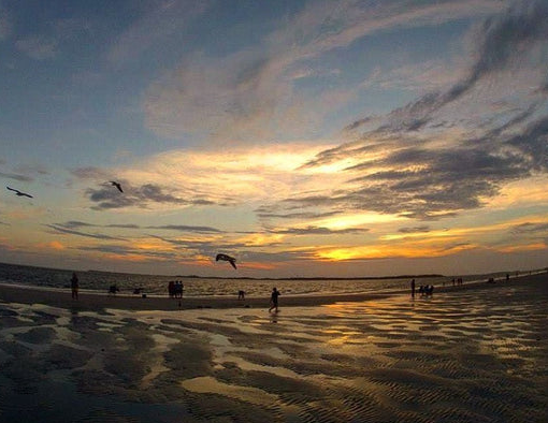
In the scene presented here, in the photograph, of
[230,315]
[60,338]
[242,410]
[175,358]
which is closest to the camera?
[242,410]

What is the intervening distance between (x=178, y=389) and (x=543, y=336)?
63.1 ft

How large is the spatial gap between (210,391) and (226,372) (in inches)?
87.3

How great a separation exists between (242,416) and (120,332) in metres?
13.4

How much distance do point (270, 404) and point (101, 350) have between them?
28.7 feet

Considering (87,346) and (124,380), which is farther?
(87,346)

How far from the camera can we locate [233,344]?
18.4 m

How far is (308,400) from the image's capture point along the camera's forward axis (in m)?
10.2

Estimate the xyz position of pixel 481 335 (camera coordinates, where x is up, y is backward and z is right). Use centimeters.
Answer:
(-665, -2170, 1106)

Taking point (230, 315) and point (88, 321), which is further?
point (230, 315)

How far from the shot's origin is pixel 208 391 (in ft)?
35.6

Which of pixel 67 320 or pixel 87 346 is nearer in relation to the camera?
pixel 87 346

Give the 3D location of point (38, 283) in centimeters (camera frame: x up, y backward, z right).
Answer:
(-1367, -7462, -4411)

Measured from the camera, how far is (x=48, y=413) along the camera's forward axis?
8650mm

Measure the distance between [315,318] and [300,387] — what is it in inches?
788

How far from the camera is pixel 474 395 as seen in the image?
10938 millimetres

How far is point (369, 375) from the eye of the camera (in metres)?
13.0

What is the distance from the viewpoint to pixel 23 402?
9.34 m

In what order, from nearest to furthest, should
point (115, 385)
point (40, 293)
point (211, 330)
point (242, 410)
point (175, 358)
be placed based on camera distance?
point (242, 410) → point (115, 385) → point (175, 358) → point (211, 330) → point (40, 293)

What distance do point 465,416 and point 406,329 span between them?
51.3 ft

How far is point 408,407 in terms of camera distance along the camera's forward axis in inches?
387

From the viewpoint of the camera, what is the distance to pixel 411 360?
50.3 feet

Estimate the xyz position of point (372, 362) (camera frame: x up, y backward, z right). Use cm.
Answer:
(-559, -1491, 362)
